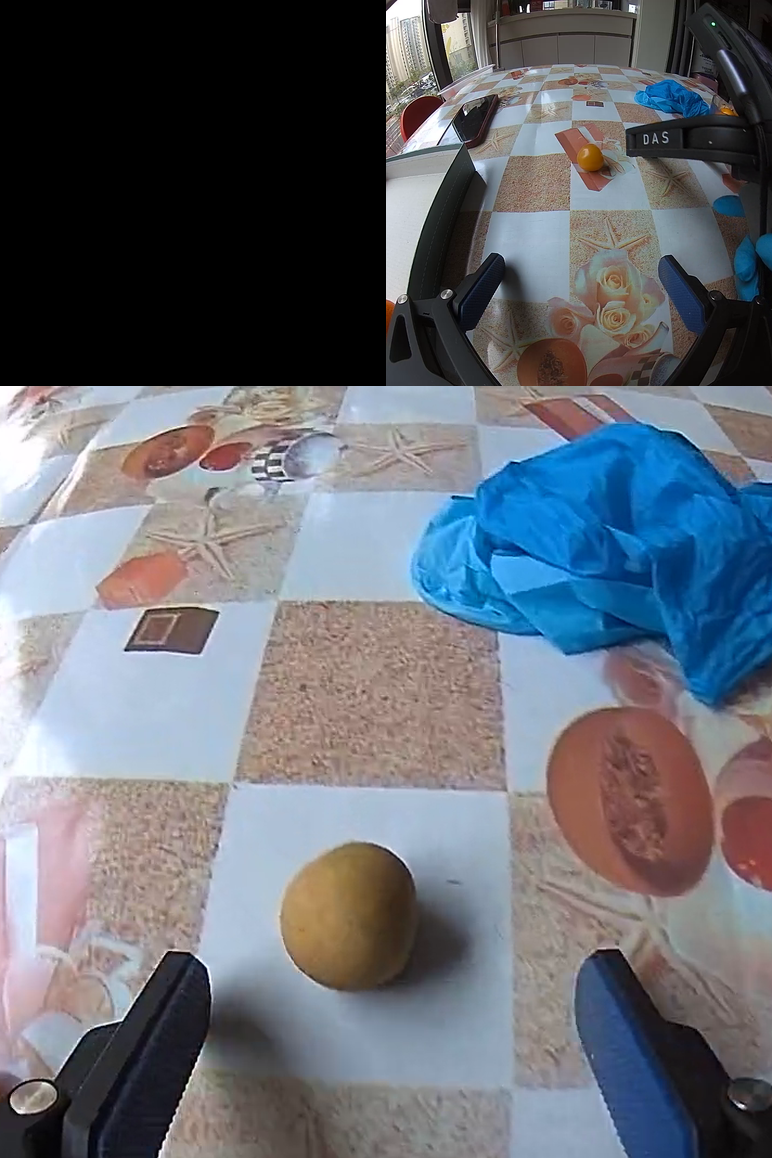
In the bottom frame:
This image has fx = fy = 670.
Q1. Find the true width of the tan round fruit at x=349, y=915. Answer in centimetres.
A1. Looks like 2.5 cm.

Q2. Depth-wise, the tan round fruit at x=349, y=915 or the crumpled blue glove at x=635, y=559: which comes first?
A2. The nearer one is the tan round fruit.

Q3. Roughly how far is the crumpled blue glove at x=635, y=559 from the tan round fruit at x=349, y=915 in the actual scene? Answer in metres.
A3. About 0.111 m, straight-line.

